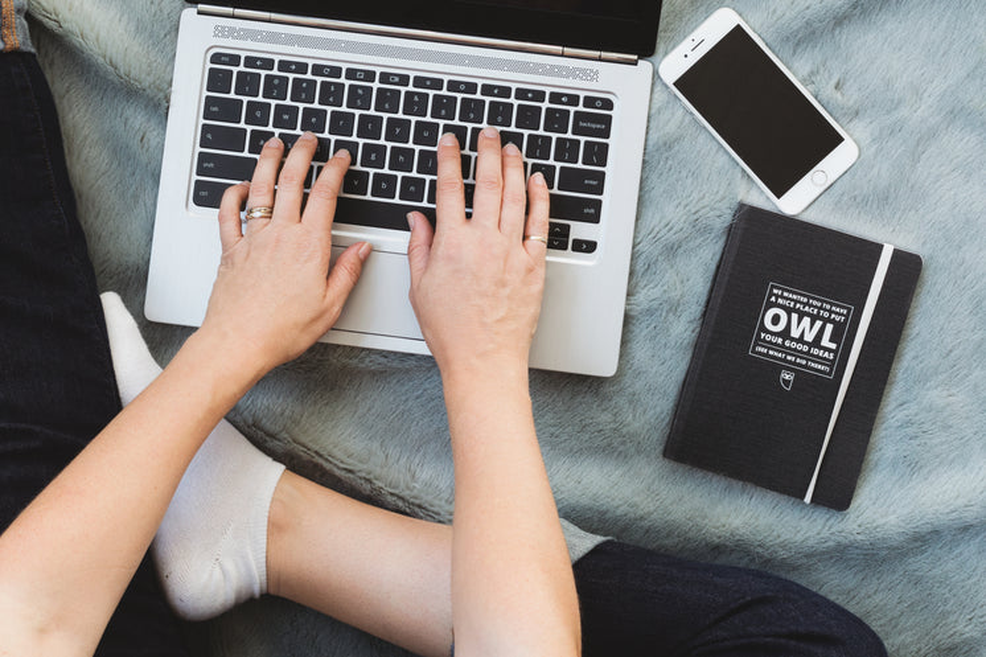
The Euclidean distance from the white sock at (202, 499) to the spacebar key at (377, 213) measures 236 mm.
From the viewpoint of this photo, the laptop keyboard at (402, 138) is 713 mm away.
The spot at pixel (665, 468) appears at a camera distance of 758 mm.
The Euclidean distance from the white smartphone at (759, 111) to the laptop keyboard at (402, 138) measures 248 mm.
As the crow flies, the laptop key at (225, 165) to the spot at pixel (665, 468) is 370 mm.
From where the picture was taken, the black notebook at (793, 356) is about 738 mm away.
